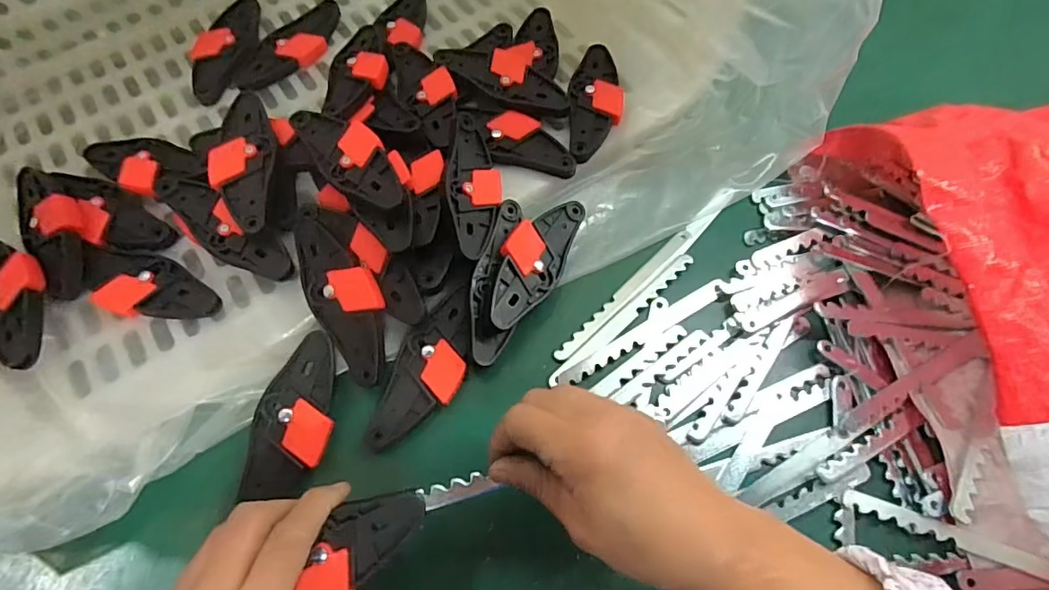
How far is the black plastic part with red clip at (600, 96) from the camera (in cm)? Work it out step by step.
Edge pixels: (593, 44), (596, 152)
Actual size ~ 9.3 cm
Size in the image = sqrt((596 - 593)**2 + (152 - 44)**2) = 108 px
Focal length ~ 530 px
Depth = focal length * actual size / size in the image = 530 * 9.3 / 108 = 45.6 cm
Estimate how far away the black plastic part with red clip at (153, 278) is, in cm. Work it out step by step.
Edge pixels: (83, 280), (221, 298)
Actual size ~ 10.0 cm
Size in the image = sqrt((221 - 83)**2 + (298 - 280)**2) = 139 px
Depth = focal length * actual size / size in the image = 530 * 10.0 / 139 = 38.1 cm
